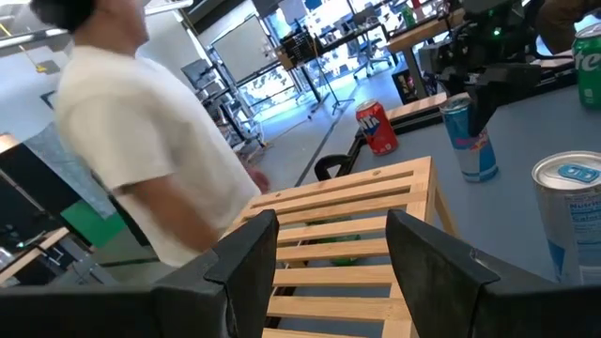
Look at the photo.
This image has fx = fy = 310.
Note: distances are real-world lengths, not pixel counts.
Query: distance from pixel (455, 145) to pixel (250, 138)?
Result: My estimate is 454.4 centimeters.
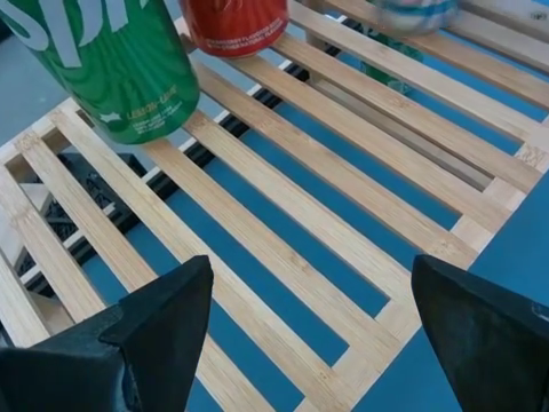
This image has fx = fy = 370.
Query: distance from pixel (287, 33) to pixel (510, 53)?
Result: My estimate is 13.5 centimeters.
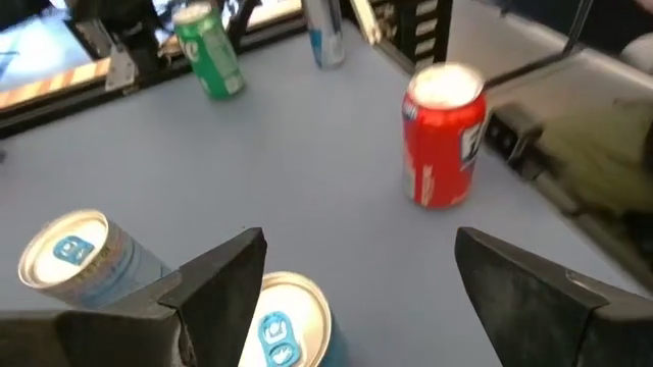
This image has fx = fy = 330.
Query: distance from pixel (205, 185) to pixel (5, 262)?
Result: My estimate is 24.4 centimeters.
